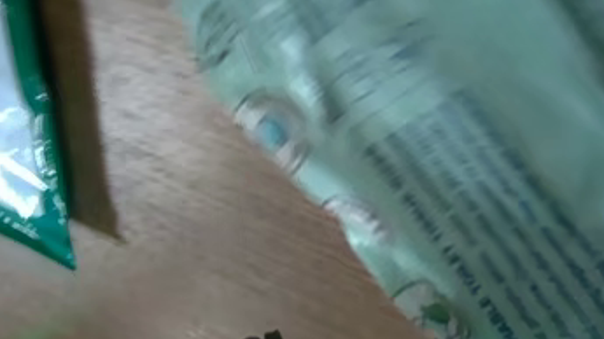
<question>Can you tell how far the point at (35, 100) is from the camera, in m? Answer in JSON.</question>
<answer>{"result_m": 0.151}</answer>
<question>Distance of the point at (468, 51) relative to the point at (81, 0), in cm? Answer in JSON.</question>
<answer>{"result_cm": 10.6}</answer>
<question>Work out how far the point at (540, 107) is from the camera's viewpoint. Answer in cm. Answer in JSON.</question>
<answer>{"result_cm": 6.9}</answer>
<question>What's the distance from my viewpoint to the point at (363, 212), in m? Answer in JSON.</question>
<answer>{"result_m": 0.077}</answer>
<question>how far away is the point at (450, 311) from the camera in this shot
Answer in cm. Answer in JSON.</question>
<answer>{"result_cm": 7.4}</answer>
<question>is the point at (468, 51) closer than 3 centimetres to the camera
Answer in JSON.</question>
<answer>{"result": false}</answer>
